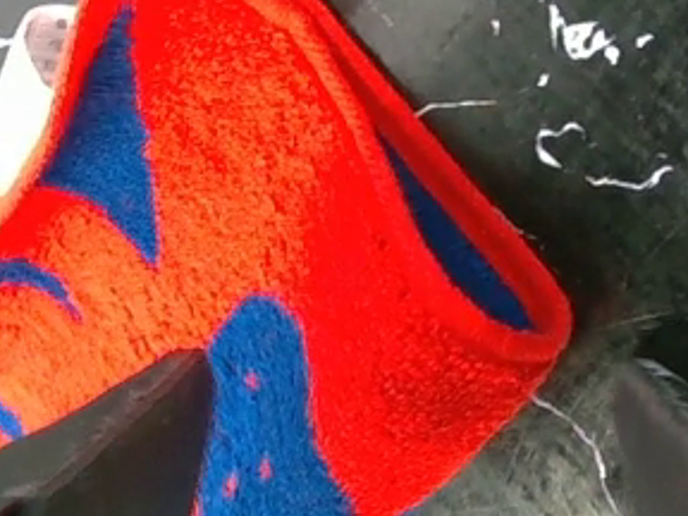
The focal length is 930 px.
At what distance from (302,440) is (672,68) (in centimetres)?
8.8

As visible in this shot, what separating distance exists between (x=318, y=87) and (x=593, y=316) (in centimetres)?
6.2

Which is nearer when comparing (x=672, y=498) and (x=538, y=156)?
(x=672, y=498)

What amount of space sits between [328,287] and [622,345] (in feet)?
0.17

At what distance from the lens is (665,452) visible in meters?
0.10

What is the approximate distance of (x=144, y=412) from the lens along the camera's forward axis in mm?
116

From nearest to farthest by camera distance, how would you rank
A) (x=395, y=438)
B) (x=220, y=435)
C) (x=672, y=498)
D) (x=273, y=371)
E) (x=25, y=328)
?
(x=672, y=498) < (x=220, y=435) < (x=395, y=438) < (x=273, y=371) < (x=25, y=328)

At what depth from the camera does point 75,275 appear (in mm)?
208

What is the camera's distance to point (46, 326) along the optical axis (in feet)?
0.71

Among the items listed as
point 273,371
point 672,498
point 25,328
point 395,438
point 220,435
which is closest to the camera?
point 672,498

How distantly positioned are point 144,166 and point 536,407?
9.0cm

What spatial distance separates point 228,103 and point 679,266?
3.42 inches

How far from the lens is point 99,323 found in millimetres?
209

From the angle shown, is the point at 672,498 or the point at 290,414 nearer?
the point at 672,498

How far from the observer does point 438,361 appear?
143 millimetres

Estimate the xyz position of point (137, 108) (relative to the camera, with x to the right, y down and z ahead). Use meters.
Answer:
(-0.039, -0.029, 0.182)

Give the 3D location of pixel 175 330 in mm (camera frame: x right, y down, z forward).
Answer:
(-35, 15, 198)

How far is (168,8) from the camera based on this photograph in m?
0.17

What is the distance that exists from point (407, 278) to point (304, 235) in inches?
1.26

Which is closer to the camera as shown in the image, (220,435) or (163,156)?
(220,435)

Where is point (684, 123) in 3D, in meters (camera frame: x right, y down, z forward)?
(0.053, -0.021, 0.140)

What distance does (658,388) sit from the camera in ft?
0.40

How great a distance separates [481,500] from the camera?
0.552 feet
